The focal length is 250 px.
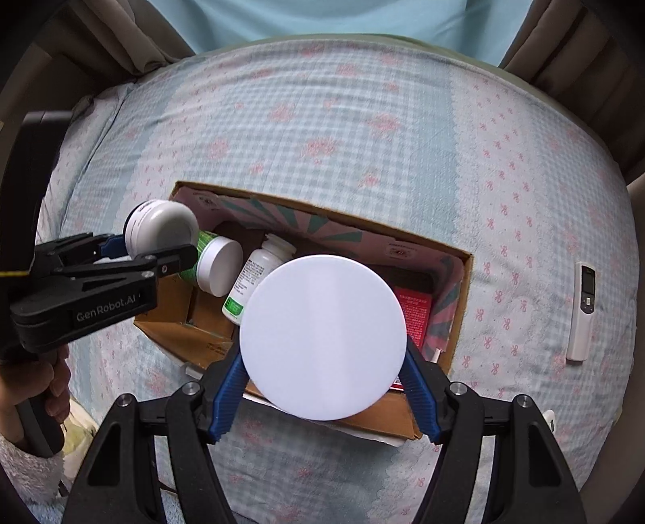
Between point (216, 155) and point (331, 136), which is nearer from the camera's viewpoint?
point (331, 136)

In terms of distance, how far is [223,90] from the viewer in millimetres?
373

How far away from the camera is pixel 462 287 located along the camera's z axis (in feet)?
0.59

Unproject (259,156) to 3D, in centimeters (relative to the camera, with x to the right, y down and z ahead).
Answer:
(-9.3, -17.7, 33.1)

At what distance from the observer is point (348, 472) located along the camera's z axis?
9.61 inches

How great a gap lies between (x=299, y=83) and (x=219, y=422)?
48.6cm

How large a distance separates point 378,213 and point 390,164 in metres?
0.08

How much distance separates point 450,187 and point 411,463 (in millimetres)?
369

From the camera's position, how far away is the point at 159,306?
0.808 feet

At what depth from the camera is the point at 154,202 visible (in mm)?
143

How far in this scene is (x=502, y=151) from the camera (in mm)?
277

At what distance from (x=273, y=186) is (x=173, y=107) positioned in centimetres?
38.3

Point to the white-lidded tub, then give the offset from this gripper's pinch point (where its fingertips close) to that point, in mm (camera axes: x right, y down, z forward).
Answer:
(322, 336), offset (-1, -13, -36)

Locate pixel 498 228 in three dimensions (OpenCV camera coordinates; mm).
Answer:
(236, -62, 265)

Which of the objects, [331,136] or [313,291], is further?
[331,136]

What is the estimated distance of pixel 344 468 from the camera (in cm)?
24.6

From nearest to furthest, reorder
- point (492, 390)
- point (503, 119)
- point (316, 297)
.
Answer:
point (316, 297), point (492, 390), point (503, 119)

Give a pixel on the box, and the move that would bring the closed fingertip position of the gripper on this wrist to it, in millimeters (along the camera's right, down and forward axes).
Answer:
[463,290], offset (113, -24, 47)

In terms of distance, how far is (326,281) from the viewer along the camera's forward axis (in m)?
0.10
